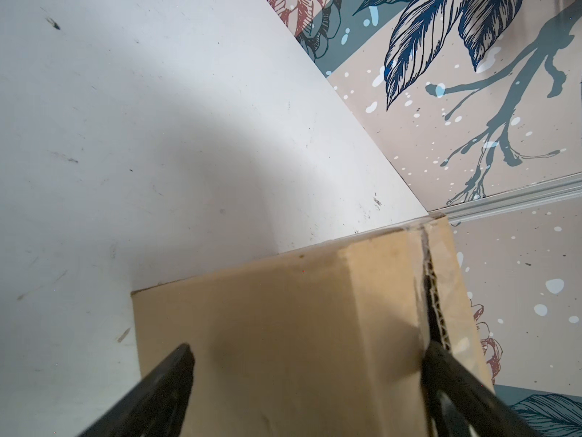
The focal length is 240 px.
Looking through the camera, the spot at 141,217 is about 17.9 centimeters away.
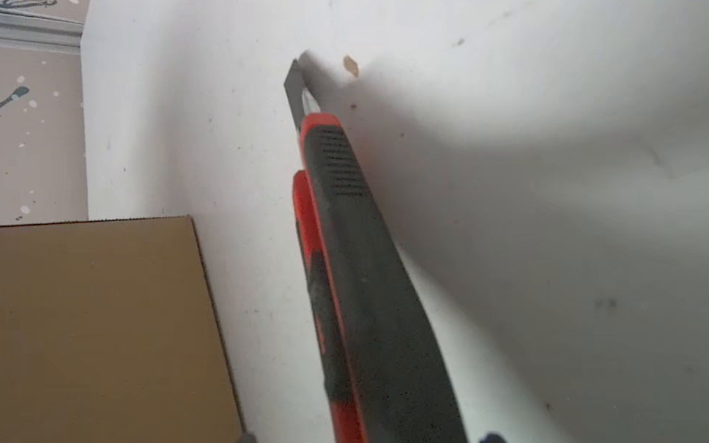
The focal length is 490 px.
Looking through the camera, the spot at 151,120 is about 38.9 centimeters away.
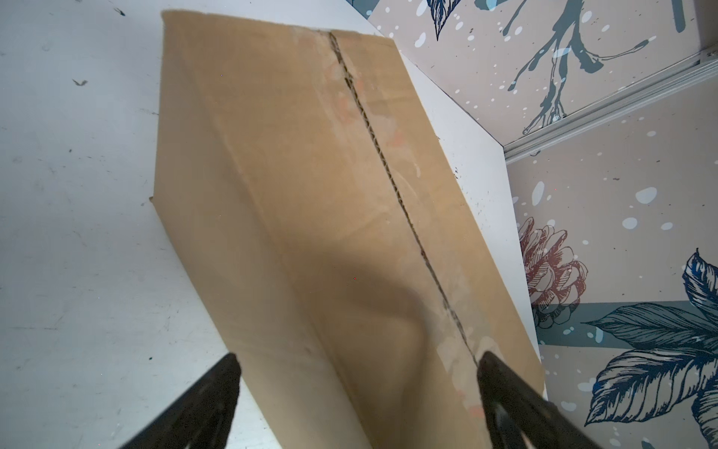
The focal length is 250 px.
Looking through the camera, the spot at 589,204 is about 60.6 centimeters away.
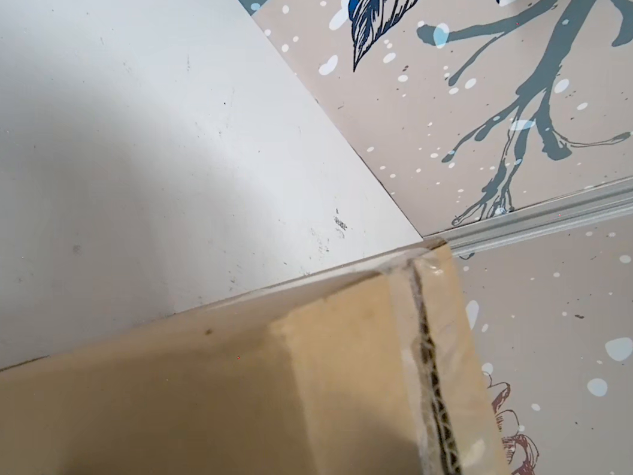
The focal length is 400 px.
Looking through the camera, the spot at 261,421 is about 6.1 centimeters away.
